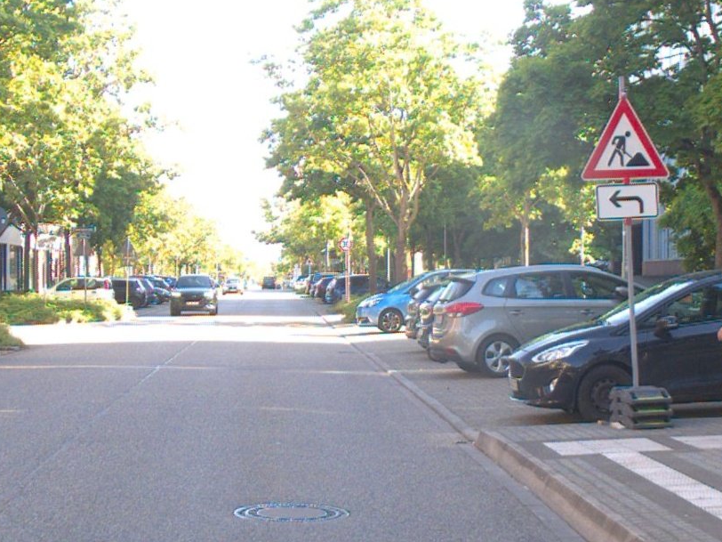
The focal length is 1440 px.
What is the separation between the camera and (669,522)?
26.7ft

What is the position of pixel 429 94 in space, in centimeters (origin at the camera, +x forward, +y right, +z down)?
(5165, 245, -602)

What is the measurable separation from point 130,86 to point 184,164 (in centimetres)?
439

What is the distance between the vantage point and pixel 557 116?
25587mm

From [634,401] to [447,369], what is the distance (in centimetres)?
994

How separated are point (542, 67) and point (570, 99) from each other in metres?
2.98

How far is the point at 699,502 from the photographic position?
29.0 feet

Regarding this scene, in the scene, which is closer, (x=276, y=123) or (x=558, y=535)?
(x=558, y=535)

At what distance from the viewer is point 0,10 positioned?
31074 mm

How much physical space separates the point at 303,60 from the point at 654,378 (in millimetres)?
36951

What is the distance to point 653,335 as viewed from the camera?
1431 cm

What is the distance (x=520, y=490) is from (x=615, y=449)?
1.07 metres

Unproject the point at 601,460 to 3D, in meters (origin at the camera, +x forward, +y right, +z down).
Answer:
(10.80, 1.80, 1.35)

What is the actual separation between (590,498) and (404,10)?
1741 inches

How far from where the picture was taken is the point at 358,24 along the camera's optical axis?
165 ft

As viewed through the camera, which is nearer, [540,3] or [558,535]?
[558,535]

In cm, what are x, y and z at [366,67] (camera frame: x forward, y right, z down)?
(5378, 21, -724)

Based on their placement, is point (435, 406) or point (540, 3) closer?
point (435, 406)

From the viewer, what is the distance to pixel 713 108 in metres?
24.6

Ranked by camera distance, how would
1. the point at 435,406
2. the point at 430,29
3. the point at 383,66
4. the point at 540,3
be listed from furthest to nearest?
the point at 430,29 > the point at 383,66 > the point at 540,3 > the point at 435,406

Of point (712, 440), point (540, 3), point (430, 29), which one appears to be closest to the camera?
point (712, 440)

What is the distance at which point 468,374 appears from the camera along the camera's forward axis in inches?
860

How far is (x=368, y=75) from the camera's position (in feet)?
155
